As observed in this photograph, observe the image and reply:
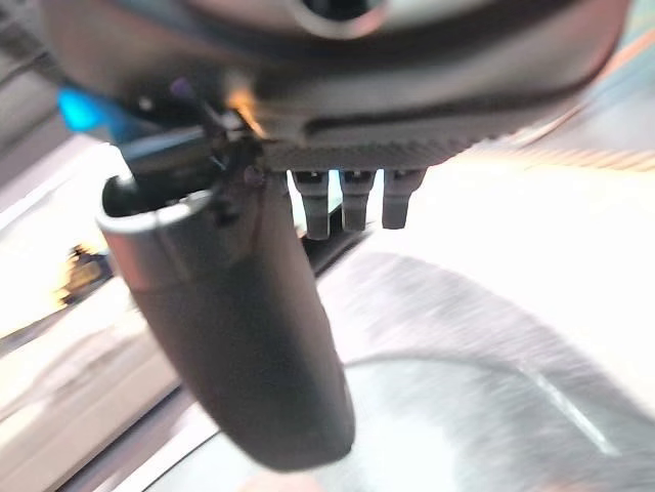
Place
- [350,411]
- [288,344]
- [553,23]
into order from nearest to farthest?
[553,23], [288,344], [350,411]

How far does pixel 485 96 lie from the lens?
0.052 metres

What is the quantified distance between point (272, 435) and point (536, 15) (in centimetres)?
9.2

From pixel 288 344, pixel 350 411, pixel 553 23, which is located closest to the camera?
pixel 553 23

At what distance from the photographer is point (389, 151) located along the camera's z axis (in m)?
0.065

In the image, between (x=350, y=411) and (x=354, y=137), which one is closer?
(x=354, y=137)

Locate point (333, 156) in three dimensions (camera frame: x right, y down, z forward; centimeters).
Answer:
(0.1, -2.1, 6.4)

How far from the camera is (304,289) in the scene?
7.1 cm

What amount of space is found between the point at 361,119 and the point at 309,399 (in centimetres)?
6.3

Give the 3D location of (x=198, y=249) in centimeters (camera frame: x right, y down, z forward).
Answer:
(-2.1, -0.1, 4.9)

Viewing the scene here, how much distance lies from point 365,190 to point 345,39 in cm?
9.4

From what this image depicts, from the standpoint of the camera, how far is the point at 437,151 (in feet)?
0.217

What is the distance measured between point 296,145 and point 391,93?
0.019 meters

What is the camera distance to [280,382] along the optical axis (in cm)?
6.9

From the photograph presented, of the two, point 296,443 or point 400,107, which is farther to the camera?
point 296,443

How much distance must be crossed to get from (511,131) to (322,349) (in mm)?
63

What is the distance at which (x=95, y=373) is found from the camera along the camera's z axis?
80.3cm

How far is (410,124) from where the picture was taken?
0.056 meters

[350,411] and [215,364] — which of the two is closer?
[215,364]

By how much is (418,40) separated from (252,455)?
91 millimetres

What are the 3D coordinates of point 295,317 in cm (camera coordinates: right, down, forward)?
(-0.7, 1.3, 6.7)

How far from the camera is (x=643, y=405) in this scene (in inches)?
11.71

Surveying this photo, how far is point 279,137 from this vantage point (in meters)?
0.055
